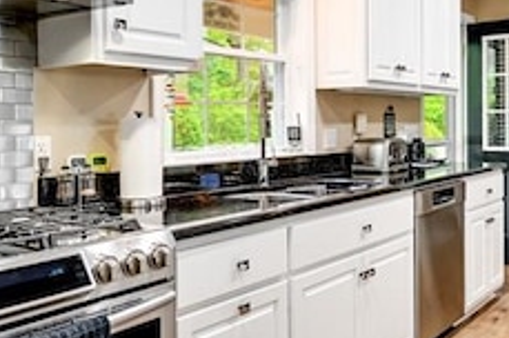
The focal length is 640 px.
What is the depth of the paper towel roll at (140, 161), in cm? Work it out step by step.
Opposite edges: (140, 110), (140, 200)
Real size ≈ 30.3 cm
Size in the image = 200 - 110 = 90 px
Depth = focal length * real size / size in the image = 640 * 30.3 / 90 = 215.5 cm
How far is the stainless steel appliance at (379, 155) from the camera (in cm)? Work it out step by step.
Opposite edges: (351, 155), (407, 155)
Real size ≈ 31.4 cm
Size in the image = 407 - 351 = 56 px
Depth = focal length * real size / size in the image = 640 * 31.4 / 56 = 358.9 cm
